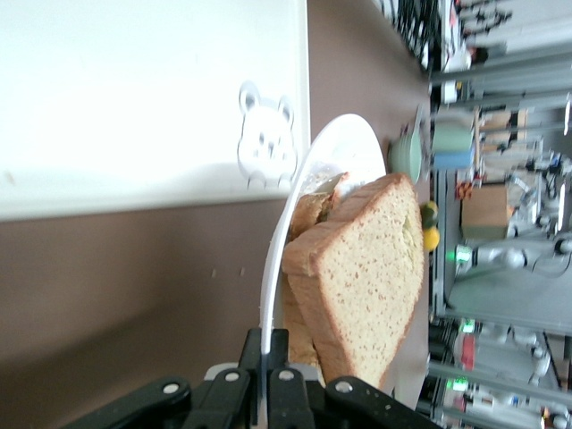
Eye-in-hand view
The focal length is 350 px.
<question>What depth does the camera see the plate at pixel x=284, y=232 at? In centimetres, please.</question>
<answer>15.6 cm</answer>
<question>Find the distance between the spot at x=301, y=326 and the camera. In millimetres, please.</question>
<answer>176 mm</answer>
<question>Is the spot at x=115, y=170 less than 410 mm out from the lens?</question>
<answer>yes</answer>
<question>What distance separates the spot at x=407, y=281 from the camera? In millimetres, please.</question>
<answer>241 mm</answer>
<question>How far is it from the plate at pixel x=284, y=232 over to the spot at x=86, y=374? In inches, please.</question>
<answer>6.3 in</answer>
